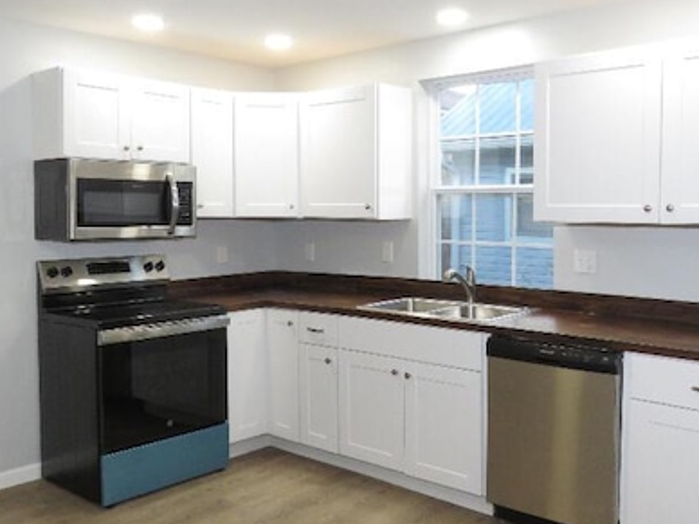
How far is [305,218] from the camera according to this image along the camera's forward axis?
4.57 m

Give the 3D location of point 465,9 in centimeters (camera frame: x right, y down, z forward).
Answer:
(58, -125, 353)

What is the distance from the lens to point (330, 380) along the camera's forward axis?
388 cm

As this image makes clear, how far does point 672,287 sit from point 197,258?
2.80 m

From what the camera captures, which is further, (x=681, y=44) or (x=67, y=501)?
(x=67, y=501)

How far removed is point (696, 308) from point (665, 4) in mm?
1385

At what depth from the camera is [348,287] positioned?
184 inches

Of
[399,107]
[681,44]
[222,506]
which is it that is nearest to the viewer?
[681,44]

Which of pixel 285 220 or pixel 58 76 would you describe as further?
pixel 285 220

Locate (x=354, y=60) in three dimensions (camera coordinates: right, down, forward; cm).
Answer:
(3, -129, 457)

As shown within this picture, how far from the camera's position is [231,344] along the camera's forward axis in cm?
404

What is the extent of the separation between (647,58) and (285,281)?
2917 millimetres

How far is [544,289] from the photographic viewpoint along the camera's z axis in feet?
12.2

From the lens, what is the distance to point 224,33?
13.2 ft

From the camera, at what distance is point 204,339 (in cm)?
385

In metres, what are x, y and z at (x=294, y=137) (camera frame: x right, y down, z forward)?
(-0.33, -0.76, 4.42)

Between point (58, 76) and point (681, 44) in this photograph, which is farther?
point (58, 76)

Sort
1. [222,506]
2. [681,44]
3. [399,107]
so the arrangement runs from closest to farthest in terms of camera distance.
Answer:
[681,44] < [222,506] < [399,107]

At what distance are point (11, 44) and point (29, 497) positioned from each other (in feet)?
7.48

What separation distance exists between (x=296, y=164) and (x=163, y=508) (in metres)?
2.09

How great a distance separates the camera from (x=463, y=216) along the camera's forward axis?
164 inches

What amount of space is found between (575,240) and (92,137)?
247 cm

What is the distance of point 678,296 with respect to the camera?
3204mm
